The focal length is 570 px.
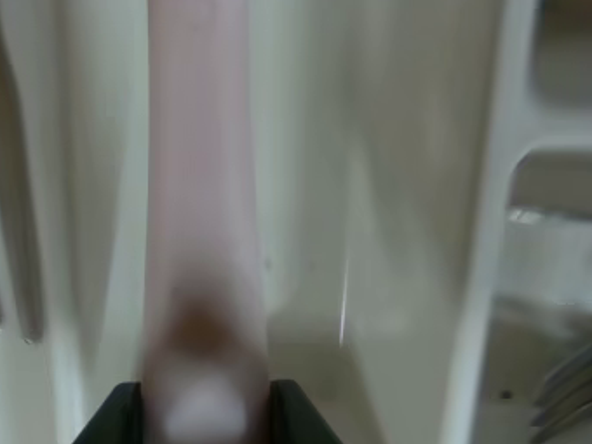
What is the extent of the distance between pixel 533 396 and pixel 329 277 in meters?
0.072

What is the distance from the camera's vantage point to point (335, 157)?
0.155 metres

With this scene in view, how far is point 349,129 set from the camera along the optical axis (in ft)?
0.503

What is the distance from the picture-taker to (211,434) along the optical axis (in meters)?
0.089

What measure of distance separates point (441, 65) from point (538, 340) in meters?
0.086

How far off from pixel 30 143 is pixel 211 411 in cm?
9.4

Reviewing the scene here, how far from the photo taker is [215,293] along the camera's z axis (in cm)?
8.6

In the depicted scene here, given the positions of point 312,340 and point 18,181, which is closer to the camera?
point 18,181

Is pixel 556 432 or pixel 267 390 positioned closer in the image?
pixel 267 390

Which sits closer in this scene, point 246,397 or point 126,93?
point 246,397

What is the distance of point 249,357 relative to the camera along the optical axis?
9.1 cm

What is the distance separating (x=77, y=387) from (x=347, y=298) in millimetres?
85

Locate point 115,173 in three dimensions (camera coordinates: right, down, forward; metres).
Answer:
(-0.049, -0.013, 0.149)

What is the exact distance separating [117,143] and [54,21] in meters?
0.035

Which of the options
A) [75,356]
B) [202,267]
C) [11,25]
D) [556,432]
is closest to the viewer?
[202,267]

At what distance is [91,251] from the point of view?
154 mm

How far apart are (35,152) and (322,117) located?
78 mm

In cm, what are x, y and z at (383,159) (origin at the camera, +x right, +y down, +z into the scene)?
(2.3, -1.7, 15.7)

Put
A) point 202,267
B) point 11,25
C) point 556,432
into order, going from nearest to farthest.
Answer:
point 202,267, point 11,25, point 556,432

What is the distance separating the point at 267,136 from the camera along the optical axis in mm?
153

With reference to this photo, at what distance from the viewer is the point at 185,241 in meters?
0.083

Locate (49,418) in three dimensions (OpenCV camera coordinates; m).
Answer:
(-0.076, 0.061, 0.165)

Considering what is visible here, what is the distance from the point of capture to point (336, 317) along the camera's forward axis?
168 mm
